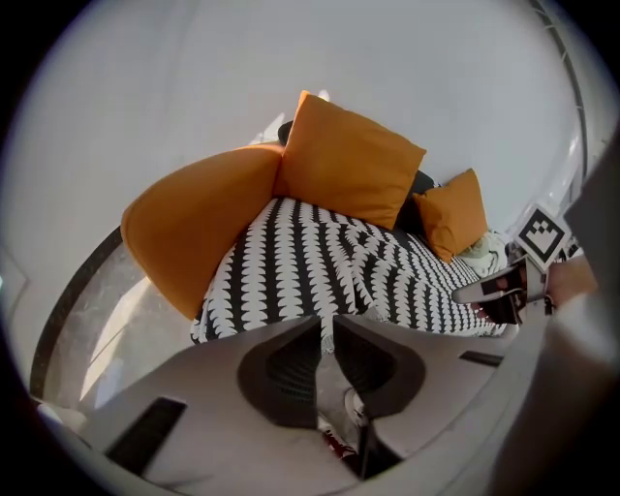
- in the picture how much farther away the spot at pixel (356,193) is than the spot at pixel (389,347)
A: 17.2 centimetres
B: 26.4 centimetres
C: 40.6 centimetres
D: 62.3 centimetres
- C
- For this image, is the spot at pixel (249,283) less than 40 centimetres away from the camera?
A: Yes
B: No
- A
- Tell me the distance from the viewpoint to the spot at pixel (387,293).
A: 29.4 centimetres
B: 112.6 centimetres
C: 57.5 centimetres
D: 220.4 centimetres
- A
- Could you figure out which of the spot at pixel (356,157) and the spot at pixel (202,302) is farther away?
A: the spot at pixel (202,302)
B: the spot at pixel (356,157)
- B
- what is distance between the spot at pixel (356,193) and the spot at pixel (389,347)
A: 74.2 centimetres
B: 47.8 centimetres
- B
- What's the range from the camera to the spot at pixel (359,227)?
A: 47.1 centimetres
B: 209.4 centimetres
C: 77.4 centimetres
D: 127.4 centimetres
- A
